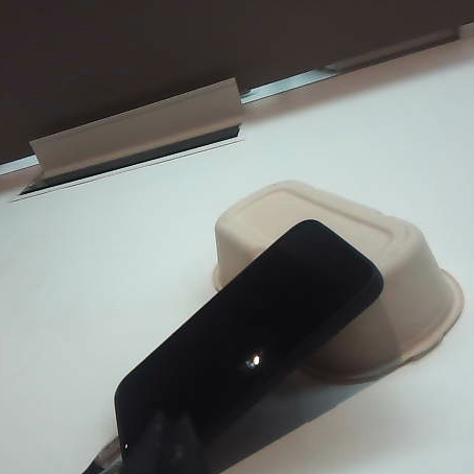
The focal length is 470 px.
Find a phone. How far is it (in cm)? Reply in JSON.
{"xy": [310, 284], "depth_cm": 24.8}
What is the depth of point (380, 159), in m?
0.465
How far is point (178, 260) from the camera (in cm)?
43.9
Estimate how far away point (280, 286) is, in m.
0.260
